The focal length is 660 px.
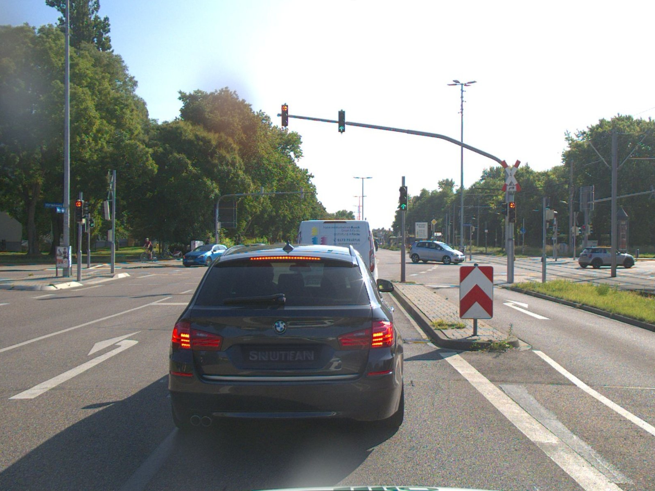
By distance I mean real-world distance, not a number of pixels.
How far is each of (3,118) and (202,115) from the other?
21.3 metres

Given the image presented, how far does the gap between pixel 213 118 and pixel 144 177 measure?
11.8m

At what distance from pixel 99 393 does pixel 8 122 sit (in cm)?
4585

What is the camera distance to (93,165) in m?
53.7

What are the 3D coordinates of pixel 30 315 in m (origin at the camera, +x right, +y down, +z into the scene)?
(-6.57, 1.47, 14.90)

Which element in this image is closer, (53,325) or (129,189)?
(53,325)

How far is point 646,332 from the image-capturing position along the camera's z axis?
38.1 ft

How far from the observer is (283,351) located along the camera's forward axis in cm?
466

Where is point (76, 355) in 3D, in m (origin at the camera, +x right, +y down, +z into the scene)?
(-3.44, 1.44, 9.21)

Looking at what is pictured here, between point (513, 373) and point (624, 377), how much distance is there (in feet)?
4.24

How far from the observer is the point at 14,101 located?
157 ft

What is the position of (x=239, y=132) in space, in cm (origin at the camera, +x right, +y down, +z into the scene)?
(-846, -1030, 6364)

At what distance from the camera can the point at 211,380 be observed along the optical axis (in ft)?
14.8

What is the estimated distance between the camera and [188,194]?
55.1 meters

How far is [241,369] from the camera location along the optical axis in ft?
14.8

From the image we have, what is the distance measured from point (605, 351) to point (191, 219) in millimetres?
55133

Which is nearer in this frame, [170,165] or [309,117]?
[309,117]

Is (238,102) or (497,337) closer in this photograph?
(497,337)

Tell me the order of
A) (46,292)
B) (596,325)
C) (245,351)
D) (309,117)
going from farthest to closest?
(309,117) > (46,292) > (596,325) > (245,351)

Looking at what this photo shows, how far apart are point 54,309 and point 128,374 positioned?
369 inches

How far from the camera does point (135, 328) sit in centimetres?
1203

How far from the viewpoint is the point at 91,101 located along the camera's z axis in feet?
167

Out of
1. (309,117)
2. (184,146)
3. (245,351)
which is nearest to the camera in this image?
(245,351)
